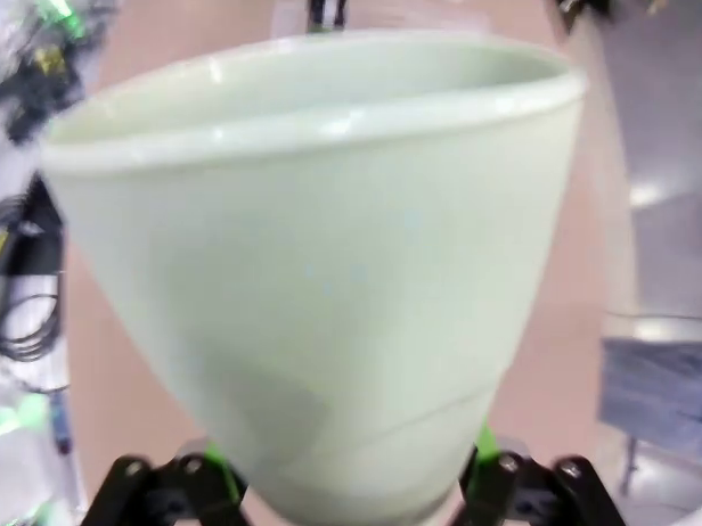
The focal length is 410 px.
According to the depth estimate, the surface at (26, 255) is 0.45 metres from the camera.
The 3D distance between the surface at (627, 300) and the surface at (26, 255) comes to 1.80 metres.
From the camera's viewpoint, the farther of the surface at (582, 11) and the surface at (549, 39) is the surface at (582, 11).
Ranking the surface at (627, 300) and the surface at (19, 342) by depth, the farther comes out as the surface at (627, 300).
